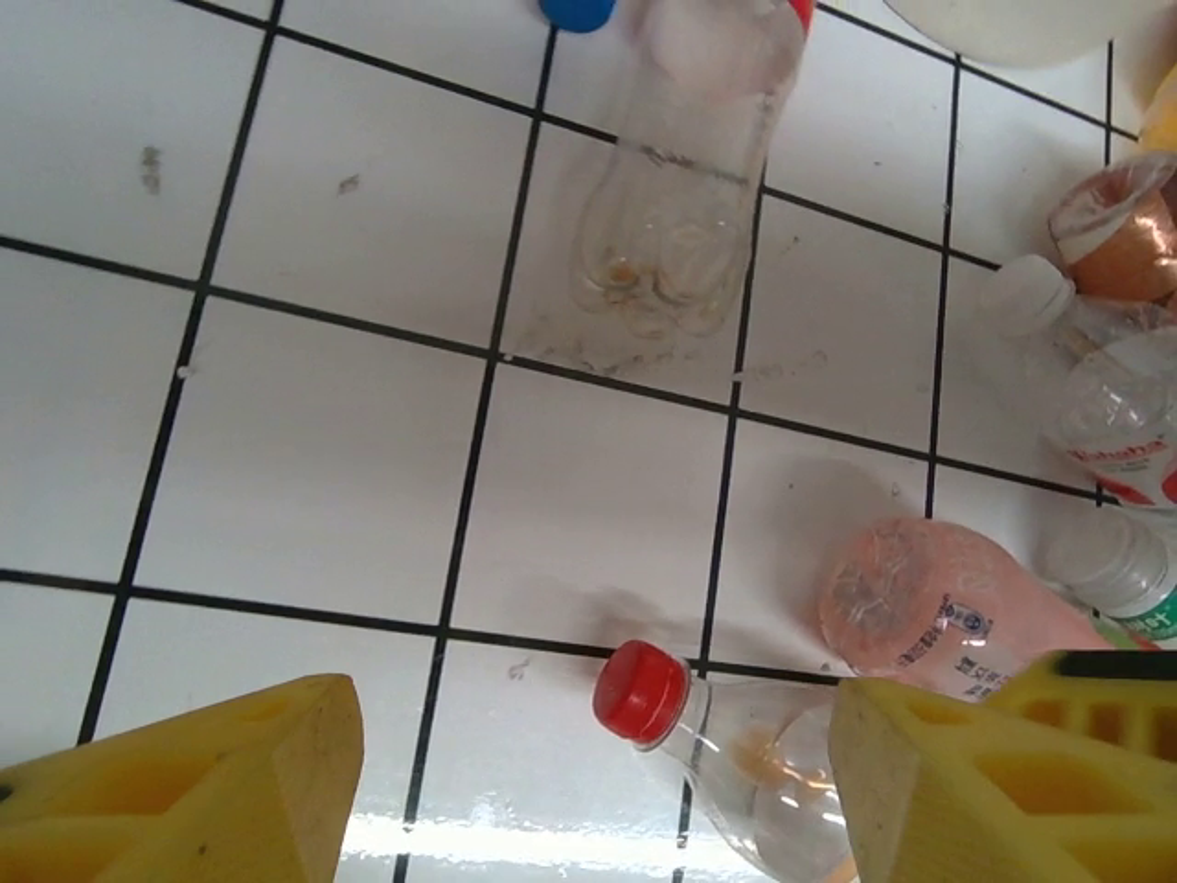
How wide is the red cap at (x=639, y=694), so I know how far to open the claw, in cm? 2.8 centimetres
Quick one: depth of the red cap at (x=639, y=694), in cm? 22.4 centimetres
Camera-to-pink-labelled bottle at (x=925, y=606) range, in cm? 23.6 centimetres
